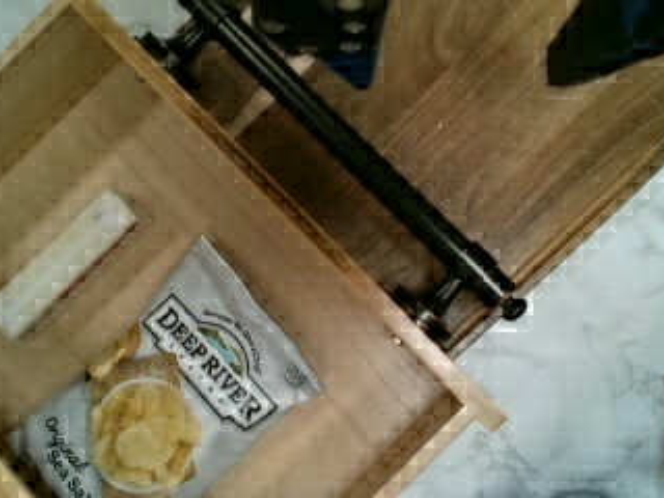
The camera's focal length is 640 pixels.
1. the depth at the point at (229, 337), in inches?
16.1in
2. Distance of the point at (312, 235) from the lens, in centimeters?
35.8cm
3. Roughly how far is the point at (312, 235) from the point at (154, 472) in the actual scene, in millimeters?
178mm
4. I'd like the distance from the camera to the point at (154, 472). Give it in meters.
0.395m
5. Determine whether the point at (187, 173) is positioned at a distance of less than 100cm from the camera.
yes
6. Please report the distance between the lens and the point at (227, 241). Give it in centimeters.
44.3cm
